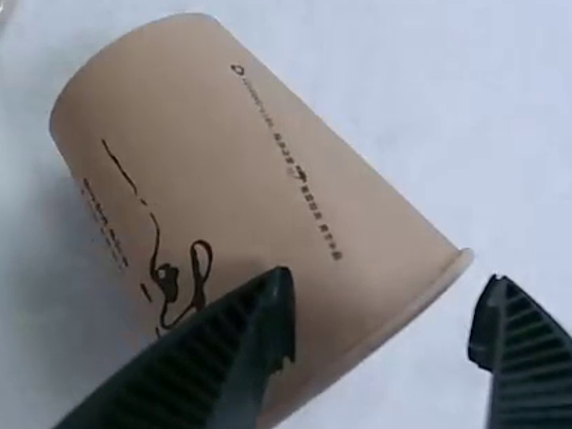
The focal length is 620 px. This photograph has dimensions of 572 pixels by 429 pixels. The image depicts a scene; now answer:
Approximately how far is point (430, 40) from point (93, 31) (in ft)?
0.367

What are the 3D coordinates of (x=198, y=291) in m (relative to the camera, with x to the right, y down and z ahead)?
(-0.019, 0.017, 0.137)

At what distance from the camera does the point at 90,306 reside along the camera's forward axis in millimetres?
180

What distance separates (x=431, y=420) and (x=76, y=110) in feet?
0.441

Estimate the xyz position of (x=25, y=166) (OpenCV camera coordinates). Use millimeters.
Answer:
(-74, -14, 184)

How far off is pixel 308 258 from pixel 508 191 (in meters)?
0.107

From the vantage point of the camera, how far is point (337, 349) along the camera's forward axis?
12.8 cm

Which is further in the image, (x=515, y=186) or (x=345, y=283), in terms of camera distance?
(x=515, y=186)

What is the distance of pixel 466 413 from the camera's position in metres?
0.192

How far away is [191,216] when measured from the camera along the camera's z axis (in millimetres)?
140

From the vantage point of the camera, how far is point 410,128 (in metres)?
0.208

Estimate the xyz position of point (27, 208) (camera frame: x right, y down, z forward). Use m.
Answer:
(-0.073, -0.002, 0.182)

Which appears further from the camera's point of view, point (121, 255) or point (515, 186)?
point (515, 186)

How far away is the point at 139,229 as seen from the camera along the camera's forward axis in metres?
0.146

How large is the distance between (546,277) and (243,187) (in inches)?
4.81

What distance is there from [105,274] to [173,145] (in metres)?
0.056

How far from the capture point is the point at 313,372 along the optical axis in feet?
0.421

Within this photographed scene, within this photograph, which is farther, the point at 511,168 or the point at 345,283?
the point at 511,168

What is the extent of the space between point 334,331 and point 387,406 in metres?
0.073

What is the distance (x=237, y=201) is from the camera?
13.7cm

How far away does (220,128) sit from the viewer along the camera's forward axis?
0.143 m
